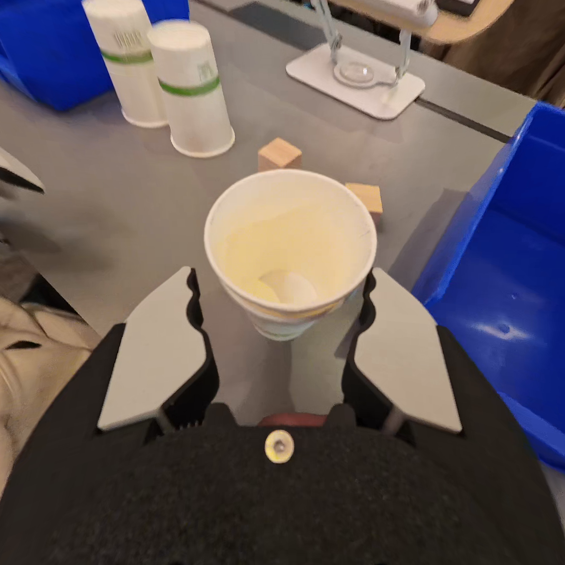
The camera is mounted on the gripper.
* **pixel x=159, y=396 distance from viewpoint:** 62 millimetres
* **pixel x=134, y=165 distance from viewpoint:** 310 millimetres
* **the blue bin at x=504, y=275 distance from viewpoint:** 271 millimetres
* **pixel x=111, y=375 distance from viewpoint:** 67 millimetres
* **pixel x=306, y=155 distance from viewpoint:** 340 millimetres
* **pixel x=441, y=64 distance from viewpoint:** 486 millimetres
